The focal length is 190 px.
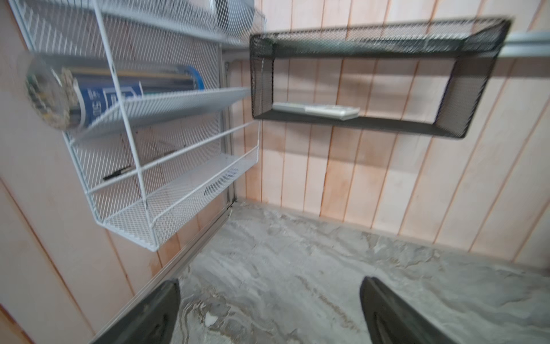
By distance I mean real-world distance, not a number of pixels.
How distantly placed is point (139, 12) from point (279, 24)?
0.30m

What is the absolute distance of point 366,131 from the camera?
43.9cm

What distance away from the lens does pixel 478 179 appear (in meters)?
0.39

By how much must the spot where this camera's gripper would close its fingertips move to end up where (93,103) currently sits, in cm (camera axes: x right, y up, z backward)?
(-17.8, 11.7, -9.7)

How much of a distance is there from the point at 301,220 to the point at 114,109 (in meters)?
0.45

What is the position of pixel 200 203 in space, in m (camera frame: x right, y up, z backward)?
(-0.124, -0.048, -0.337)

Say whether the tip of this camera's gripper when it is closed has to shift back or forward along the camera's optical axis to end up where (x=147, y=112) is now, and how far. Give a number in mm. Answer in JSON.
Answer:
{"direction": "forward", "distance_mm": 142}

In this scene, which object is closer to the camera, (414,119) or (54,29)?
(54,29)

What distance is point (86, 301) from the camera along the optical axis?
0.29 meters

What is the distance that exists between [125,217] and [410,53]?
0.49m

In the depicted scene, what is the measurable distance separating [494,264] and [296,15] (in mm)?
632

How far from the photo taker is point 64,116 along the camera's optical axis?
187 millimetres

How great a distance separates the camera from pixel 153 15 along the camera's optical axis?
0.744 feet

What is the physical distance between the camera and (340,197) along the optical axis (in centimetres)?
50.7

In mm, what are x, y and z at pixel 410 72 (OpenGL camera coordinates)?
(266, 181, -366)

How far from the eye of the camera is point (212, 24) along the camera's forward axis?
29.8 centimetres

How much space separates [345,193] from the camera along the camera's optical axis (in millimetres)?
500

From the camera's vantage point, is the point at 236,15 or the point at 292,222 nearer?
the point at 236,15

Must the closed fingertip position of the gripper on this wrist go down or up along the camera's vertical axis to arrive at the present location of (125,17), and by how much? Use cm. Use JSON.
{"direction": "up", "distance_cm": 20.9}

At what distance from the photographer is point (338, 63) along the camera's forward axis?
15.90 inches

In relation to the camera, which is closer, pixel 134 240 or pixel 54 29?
pixel 54 29

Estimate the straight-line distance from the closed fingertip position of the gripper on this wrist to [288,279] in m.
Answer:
0.30

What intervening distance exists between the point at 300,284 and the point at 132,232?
0.29 metres

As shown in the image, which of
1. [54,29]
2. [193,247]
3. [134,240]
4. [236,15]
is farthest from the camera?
[193,247]

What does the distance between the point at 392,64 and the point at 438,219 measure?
340mm

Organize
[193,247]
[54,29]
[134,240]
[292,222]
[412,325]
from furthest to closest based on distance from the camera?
[292,222]
[193,247]
[134,240]
[54,29]
[412,325]

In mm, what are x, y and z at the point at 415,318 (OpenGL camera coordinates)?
(48, -45, -64)
